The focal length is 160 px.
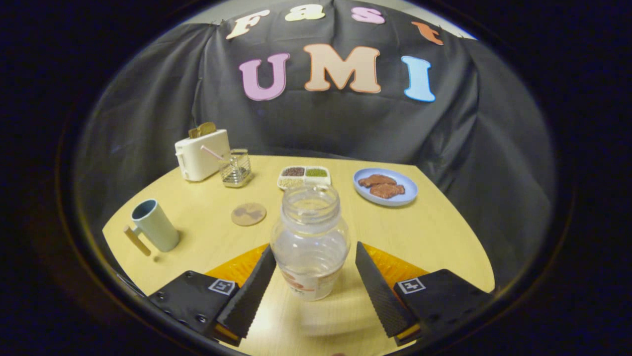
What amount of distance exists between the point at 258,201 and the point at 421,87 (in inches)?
33.29

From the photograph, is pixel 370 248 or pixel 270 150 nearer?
pixel 370 248

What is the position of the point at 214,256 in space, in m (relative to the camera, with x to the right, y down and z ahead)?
(-0.188, 0.161, 0.221)

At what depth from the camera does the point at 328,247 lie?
4.23 inches

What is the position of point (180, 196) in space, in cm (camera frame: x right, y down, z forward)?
(-45.6, 6.4, 40.5)

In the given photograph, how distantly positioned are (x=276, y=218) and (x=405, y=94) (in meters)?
0.763

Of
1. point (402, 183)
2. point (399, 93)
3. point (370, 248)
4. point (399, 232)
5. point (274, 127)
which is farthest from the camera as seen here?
point (274, 127)

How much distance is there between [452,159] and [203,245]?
1.008m

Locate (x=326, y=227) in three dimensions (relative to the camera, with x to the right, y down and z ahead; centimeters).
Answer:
(0.7, 3.8, 10.5)

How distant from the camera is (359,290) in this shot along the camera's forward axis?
0.175 metres

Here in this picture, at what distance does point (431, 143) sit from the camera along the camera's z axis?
0.628m

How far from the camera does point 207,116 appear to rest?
33.99 inches

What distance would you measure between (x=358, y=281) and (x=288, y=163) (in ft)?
1.701

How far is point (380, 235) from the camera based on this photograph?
288mm

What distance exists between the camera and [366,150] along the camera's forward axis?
0.754 meters

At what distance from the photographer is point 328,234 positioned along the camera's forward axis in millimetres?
109

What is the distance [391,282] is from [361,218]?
0.274 m

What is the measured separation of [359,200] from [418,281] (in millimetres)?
348

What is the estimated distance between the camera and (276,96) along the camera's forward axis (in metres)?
0.724

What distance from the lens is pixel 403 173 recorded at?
562 millimetres

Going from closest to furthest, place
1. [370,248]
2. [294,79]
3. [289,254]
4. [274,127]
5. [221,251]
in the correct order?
1. [289,254]
2. [370,248]
3. [221,251]
4. [294,79]
5. [274,127]

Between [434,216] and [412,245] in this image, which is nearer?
[412,245]

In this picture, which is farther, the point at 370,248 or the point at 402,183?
the point at 402,183
